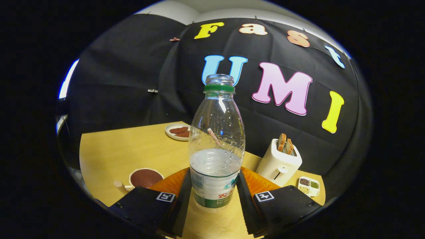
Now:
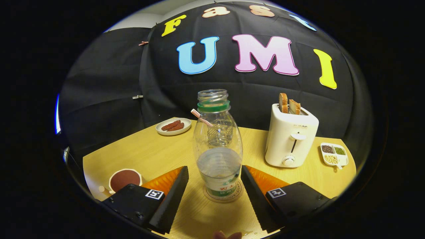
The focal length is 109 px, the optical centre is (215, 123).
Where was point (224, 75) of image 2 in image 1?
[240, 99]
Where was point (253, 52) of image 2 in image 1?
[273, 84]
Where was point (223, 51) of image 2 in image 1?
[247, 76]
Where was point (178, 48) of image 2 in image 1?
[206, 58]
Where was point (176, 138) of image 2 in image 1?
[182, 144]
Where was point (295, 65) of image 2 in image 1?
[305, 106]
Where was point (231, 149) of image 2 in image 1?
moved
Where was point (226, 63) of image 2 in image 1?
[245, 88]
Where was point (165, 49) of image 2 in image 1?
[193, 53]
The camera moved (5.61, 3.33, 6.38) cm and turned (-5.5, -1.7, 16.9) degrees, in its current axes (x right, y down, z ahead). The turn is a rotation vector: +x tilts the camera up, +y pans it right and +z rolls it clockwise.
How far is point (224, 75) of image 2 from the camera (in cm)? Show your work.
Match in image 1: (240, 99)
Lens distortion: too large to triangulate
Depth ≈ 53.9 cm
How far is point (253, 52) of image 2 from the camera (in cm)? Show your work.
Match in image 1: (273, 84)
Lens distortion: too large to triangulate
Depth ≈ 41.8 cm
